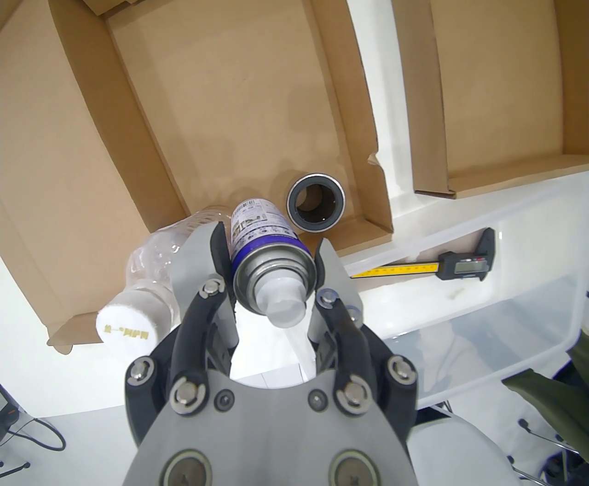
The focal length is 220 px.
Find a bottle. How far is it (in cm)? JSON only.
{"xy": [131, 324], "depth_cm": 9.3}
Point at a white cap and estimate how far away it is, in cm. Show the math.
Position in the image: (281, 292)
Edge pixels: (272, 270), (291, 326)
Span in pixels = sqrt((291 - 272)^2 + (326 - 270)^2) = 59 px
Physical span ≈ 2.7 cm
Depth = focal length * physical span / span in pixels = 220 * 2.7 / 59 = 10.1 cm
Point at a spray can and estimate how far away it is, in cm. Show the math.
Position in the image: (274, 272)
Edge pixels: (232, 265), (313, 260)
Span in pixels = sqrt((313 - 232)^2 + (265 - 260)^2) = 81 px
Physical span ≈ 4.1 cm
Depth = focal length * physical span / span in pixels = 220 * 4.1 / 81 = 11.1 cm
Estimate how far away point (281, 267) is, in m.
0.107
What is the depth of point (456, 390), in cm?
22.9
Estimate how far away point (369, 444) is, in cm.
5.1
